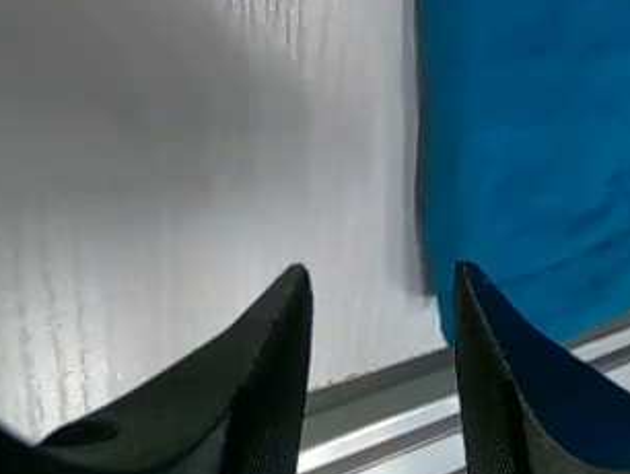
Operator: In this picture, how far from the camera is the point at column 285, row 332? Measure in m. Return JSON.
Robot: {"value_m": 0.118}
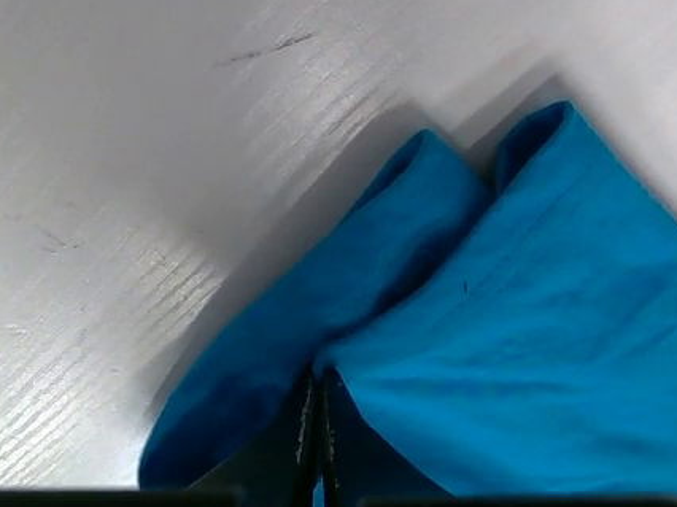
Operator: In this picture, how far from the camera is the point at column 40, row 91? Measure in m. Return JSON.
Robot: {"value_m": 0.102}
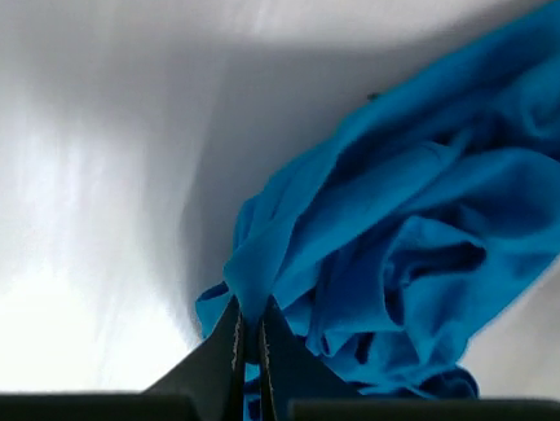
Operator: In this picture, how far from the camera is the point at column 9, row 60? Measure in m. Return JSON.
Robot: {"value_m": 0.135}
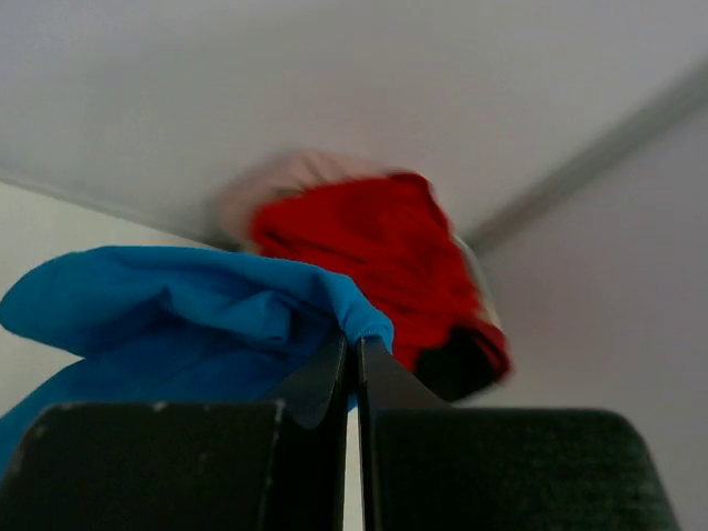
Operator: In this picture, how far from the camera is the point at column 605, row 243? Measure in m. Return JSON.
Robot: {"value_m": 0.617}
